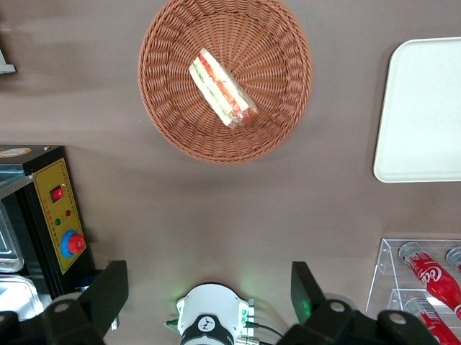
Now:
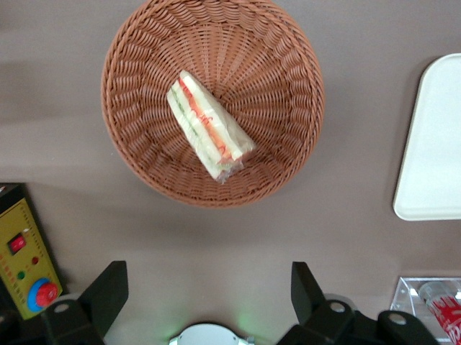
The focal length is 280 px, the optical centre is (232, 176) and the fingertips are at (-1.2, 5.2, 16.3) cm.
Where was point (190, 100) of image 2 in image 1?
[208, 70]
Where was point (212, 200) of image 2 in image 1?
[221, 157]
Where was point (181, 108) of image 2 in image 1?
[200, 77]
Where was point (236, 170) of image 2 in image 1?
[242, 131]
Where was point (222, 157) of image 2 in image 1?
[233, 109]
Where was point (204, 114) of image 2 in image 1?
[219, 79]
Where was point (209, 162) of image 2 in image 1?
[222, 113]
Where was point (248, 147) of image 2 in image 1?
[252, 106]
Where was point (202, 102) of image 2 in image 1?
[217, 70]
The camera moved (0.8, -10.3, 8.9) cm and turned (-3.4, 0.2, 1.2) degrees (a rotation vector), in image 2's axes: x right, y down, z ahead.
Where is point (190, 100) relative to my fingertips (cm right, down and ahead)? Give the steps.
Match in image 1: (208, 70)
Lens distortion: small
Corrected for the turn = (208, 70) rotated by (3.4, -0.2, -1.2) degrees = (204, 51)
Disparity in y = 51 - 100 = -49 px
Pixels from centre = 51 - 176 = -125 px
Depth = (focal length · move down - pixels from centre · move ahead) / disparity = (280 · (-10.3) - (-125) · 8.9) / (-49) = (-2884 - (-1112.5)) / (-49) = -1771.5 / (-49) = 36.2 cm
Right of the camera = (x - centre x) · depth / focal length = (190 - 232) · 36.2 / 280 = -5.4 cm
Down from the camera = (y - centre y) · depth / focal length = (100 - 176) · 36.2 / 280 = -9.8 cm
From the fingertips = (right, down, depth) - fingertips = (-5.4, -9.8, 36.2) - (-1.2, 5.2, 16.3) = (-4.2, -15.0, 19.9) cm
Between the fingers? no
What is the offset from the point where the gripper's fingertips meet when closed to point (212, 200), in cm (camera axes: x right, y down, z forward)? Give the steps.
Match in image 1: (221, 157)
Lens distortion: small
Corrected for the turn = (221, 157) rotated by (3.4, -0.2, -1.2) degrees = (219, 140)
Disparity in y = 140 - 200 = -60 px
Pixels from centre = 140 - 176 = -36 px
Depth = (focal length · move down - pixels from centre · move ahead) / disparity = (280 · (-10.3) - (-36) · 8.9) / (-60) = (-2884 - (-320.4)) / (-60) = -2563.6 / (-60) = 42.7 cm
Right of the camera = (x - centre x) · depth / focal length = (212 - 232) · 42.7 / 280 = -3.0 cm
Down from the camera = (y - centre y) · depth / focal length = (200 - 176) · 42.7 / 280 = 3.7 cm
From the fingertips = (right, down, depth) - fingertips = (-3.0, 3.7, 42.7) - (-1.2, 5.2, 16.3) = (-1.8, -1.5, 26.4) cm
Between the fingers? no
